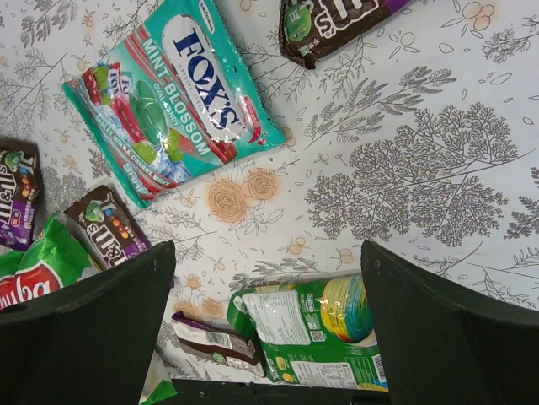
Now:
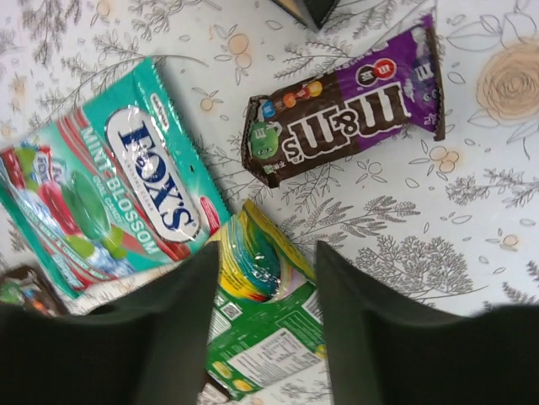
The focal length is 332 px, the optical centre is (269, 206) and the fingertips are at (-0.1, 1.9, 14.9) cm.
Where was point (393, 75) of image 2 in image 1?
out of view
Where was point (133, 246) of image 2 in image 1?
[188, 148]
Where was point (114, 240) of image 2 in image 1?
[172, 143]
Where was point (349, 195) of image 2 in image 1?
[383, 72]
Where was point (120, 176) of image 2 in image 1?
[176, 81]
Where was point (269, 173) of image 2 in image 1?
[305, 54]
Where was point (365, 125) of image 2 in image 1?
out of view
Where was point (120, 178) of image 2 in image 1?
[176, 83]
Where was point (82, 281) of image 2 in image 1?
[148, 188]
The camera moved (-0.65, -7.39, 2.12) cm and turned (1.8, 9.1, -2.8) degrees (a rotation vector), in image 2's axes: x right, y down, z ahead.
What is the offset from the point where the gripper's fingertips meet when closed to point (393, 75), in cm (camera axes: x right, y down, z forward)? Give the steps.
Same point in image 1: out of view, so can't triangulate
Depth ≈ 16.8 cm
Right of the camera = (x − centre x) × depth / focal length = (393 − 269) × 16.8 / 332 = 6.3 cm
Down from the camera = (y − centre y) × depth / focal length = (75 − 206) × 16.8 / 332 = -6.6 cm
From the fingertips = (right, down, depth) − fingertips = (6.3, -6.6, 16.8) − (-0.1, 1.9, 14.9) = (6.4, -8.5, 1.9) cm
Between the fingers? no
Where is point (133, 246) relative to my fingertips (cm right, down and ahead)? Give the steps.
Same point in image 1: (188, 148)
Lens distortion: small
Without the rotation = (188, 148) rotated by (-1.8, -9.1, 2.8) degrees = (133, 151)
Disparity in y = 151 − 246 = -95 px
Pixels from centre = 151 − 206 = -55 px
Depth = (focal length × move down − pixels from centre × move ahead) / disparity = (332 × (-7.39) − (-55) × 2.12) / (-95) = (-2453.48 − (-116.6)) / (-95) = -2336.88 / (-95) = 24.6 cm
Right of the camera = (x − centre x) × depth / focal length = (133 − 269) × 24.6 / 332 = -10.1 cm
Down from the camera = (y − centre y) × depth / focal length = (246 − 206) × 24.6 / 332 = 3.0 cm
From the fingertips = (right, down, depth) − fingertips = (-10.1, 3.0, 24.6) − (-0.1, 1.9, 14.9) = (-10.0, 1.1, 9.7) cm
Between the fingers? no
